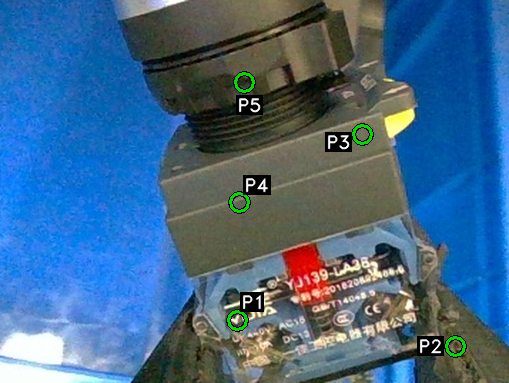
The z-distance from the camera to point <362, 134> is 7 centimeters.
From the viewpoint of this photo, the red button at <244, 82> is 7 centimeters away.
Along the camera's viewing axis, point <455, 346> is 8 centimeters out.
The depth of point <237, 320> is 8 centimeters.
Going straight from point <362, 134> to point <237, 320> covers 3 centimeters.
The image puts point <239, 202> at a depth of 8 centimeters.
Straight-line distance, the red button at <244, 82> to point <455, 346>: 5 centimeters.
